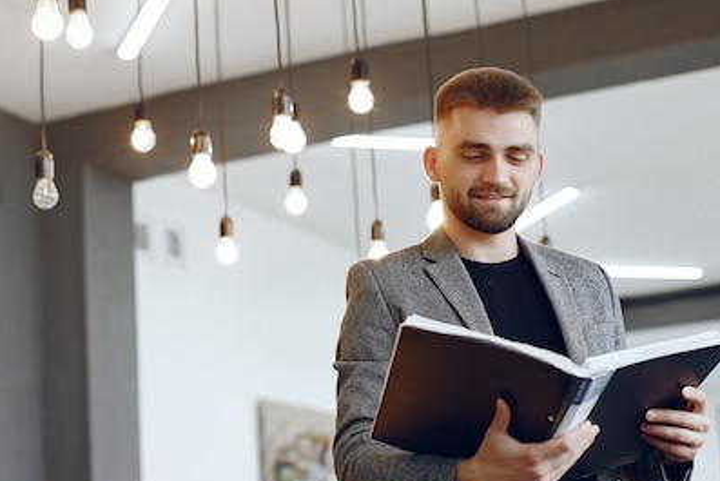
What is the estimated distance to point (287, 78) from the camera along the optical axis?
19.1ft

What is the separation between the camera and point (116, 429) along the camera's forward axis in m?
5.98

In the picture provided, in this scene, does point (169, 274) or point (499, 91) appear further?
point (169, 274)

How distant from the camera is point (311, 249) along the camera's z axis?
865cm

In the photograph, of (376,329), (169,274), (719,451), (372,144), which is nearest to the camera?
(376,329)

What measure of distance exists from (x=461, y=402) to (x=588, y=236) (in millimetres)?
7355

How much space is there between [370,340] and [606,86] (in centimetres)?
380

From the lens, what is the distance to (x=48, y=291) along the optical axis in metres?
6.05

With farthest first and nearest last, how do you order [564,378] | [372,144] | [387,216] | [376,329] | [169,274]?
[387,216] → [169,274] → [372,144] → [376,329] → [564,378]

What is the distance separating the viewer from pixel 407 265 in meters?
2.02

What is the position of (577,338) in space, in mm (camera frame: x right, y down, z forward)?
(293, 132, 2009)

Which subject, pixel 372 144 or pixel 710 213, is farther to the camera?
pixel 710 213

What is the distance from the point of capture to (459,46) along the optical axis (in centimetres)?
562

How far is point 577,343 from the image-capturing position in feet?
6.57

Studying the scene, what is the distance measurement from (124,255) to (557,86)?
194 centimetres

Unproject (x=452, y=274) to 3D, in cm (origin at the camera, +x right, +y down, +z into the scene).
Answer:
(12, 5, 201)

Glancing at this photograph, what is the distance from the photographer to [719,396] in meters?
14.8

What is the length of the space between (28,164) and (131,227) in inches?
20.0

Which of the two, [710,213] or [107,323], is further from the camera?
[710,213]

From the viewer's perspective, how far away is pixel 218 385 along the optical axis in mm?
7352

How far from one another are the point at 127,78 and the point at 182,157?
41 centimetres

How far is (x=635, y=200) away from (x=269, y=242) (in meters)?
2.03

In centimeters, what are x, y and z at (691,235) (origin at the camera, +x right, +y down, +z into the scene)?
(201, -3, 904)
